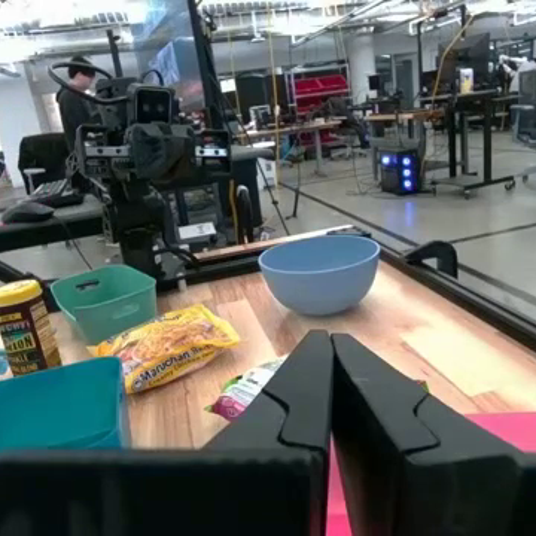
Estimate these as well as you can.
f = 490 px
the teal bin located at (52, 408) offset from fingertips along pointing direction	9.4 in
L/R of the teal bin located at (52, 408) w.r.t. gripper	Left
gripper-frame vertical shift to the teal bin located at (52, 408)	7.6 in down
